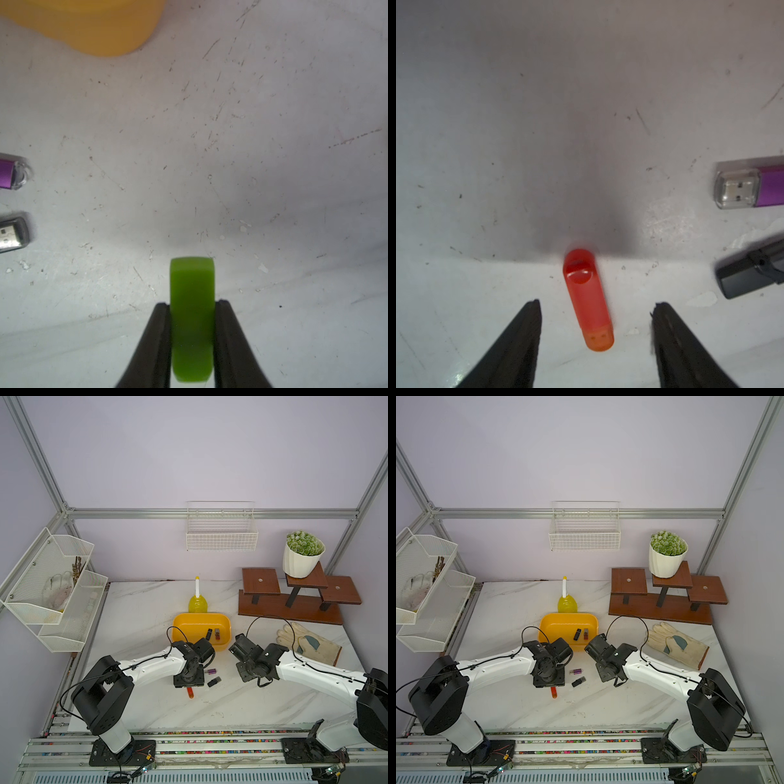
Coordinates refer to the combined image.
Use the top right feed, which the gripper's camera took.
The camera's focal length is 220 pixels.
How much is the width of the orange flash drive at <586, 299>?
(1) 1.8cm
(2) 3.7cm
1
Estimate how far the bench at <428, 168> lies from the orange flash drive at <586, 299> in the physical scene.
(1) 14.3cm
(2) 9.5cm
2
